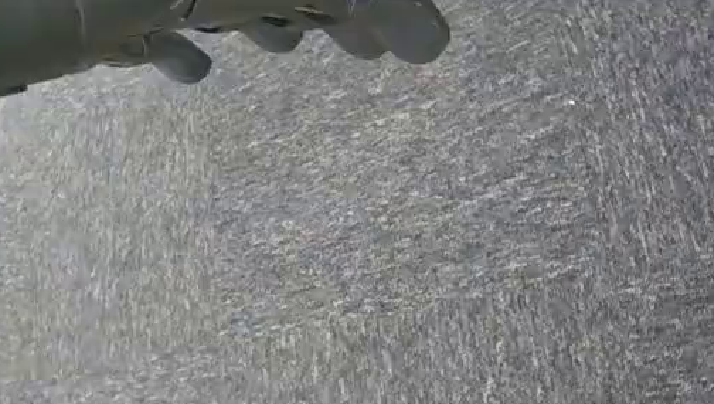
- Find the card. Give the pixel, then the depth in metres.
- card not found
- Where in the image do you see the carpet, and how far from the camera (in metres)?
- (482, 260), 0.614m
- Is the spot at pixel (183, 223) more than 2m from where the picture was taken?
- no
